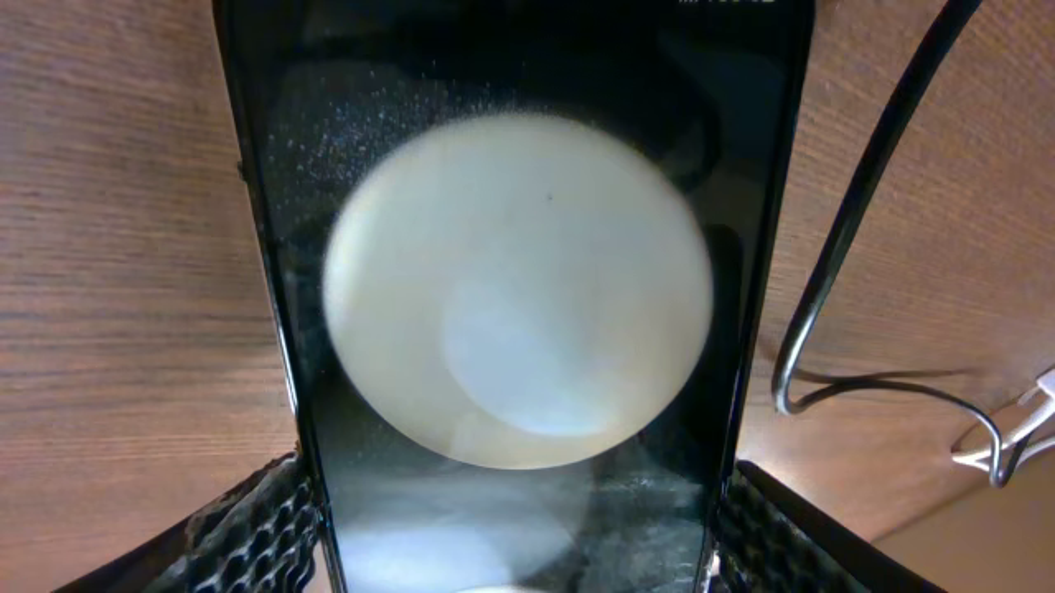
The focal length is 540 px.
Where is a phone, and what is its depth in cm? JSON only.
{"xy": [676, 73], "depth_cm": 6.8}
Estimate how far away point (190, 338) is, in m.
0.112
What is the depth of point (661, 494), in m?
0.095
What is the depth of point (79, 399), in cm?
11.5
